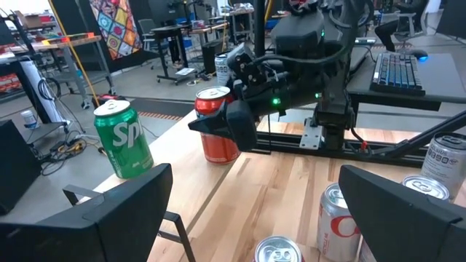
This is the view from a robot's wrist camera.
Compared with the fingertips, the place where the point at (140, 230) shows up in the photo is lower.
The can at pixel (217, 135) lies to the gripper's left.
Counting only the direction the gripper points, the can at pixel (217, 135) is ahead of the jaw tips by 23.6 centimeters.
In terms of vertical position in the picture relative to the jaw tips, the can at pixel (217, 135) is further up.
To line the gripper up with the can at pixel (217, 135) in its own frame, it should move 3.8 centimeters to the left and 6.8 centimeters down.
